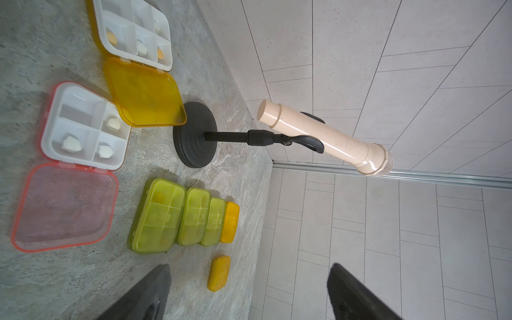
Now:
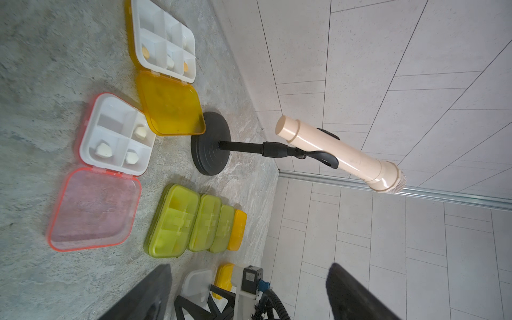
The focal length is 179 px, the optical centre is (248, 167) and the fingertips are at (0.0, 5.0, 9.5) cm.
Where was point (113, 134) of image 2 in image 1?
[80, 127]
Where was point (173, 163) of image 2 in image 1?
[154, 157]
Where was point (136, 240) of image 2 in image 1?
[118, 237]
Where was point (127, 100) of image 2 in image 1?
[94, 90]
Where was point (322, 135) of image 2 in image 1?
[305, 119]
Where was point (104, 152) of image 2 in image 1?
[72, 146]
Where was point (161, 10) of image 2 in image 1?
out of view
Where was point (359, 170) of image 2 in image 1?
[346, 153]
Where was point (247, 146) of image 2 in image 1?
[232, 135]
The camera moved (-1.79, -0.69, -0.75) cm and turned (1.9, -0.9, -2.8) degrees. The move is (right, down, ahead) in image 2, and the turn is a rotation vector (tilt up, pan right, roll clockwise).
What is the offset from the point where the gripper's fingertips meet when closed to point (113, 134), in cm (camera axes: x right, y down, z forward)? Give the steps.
In image 1: (80, 127)
Lens distortion: small
With the camera's turn undone = (80, 127) rotated by (-1.9, 0.9, 2.8) degrees = (88, 126)
Disparity in x = 88 - 113 = -25 px
Pixels from centre = 88 - 248 = -160 px
Depth = (focal length * move right - pixels from centre * move ahead) / disparity = (179 * (-1.79) - (-160) * (-0.75)) / (-25) = (-320.41 - 120) / (-25) = -440.41 / (-25) = 17.6 cm
Right of the camera = (x - centre x) * depth / focal length = (113 - 248) * 17.6 / 179 = -13.3 cm
Down from the camera = (y - centre y) * depth / focal length = (134 - 167) * 17.6 / 179 = -3.2 cm
From the fingertips = (right, down, depth) - fingertips = (-13.3, -3.2, 17.6) - (0.0, 5.0, 9.5) = (-13.3, -8.2, 8.1) cm
Would the fingertips close on that exact spot? no
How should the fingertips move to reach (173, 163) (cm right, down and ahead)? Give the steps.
In image 1: (154, 157)
Lens distortion: small
With the camera's turn undone = (154, 157) rotated by (-1.9, 0.9, 2.8) degrees = (158, 159)
Disparity in x = 158 - 173 = -15 px
Pixels from centre = 158 - 248 = -90 px
Depth = (focal length * move right - pixels from centre * move ahead) / disparity = (179 * (-1.79) - (-90) * (-0.75)) / (-15) = (-320.41 - 67.5) / (-15) = -387.91 / (-15) = 25.9 cm
Right of the camera = (x - centre x) * depth / focal length = (173 - 248) * 25.9 / 179 = -10.9 cm
Down from the camera = (y - centre y) * depth / focal length = (163 - 167) * 25.9 / 179 = -0.6 cm
From the fingertips = (right, down, depth) - fingertips = (-10.9, -0.6, 25.9) - (0.0, 5.0, 9.5) = (-10.9, -5.6, 16.4) cm
Would the fingertips close on that exact spot? no
